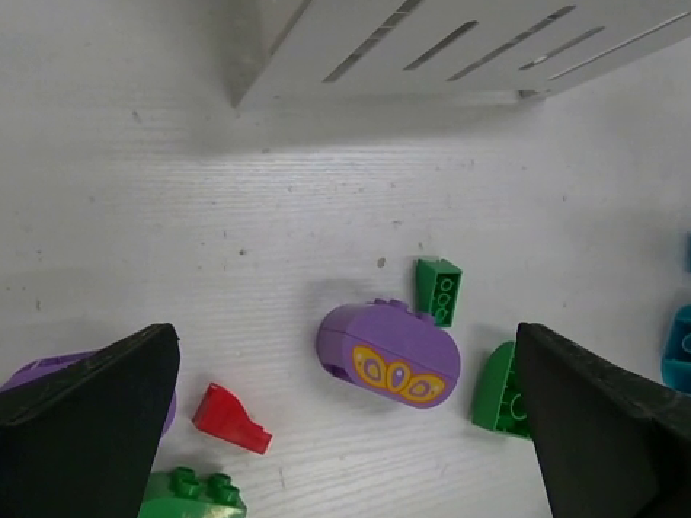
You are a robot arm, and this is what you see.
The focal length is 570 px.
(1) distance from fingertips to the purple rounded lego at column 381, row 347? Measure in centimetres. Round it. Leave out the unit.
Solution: 11
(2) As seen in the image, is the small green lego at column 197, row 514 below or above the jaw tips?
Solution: below
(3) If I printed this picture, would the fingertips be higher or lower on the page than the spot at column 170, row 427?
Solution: higher
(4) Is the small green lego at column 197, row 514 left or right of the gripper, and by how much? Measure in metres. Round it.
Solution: left by 0.06
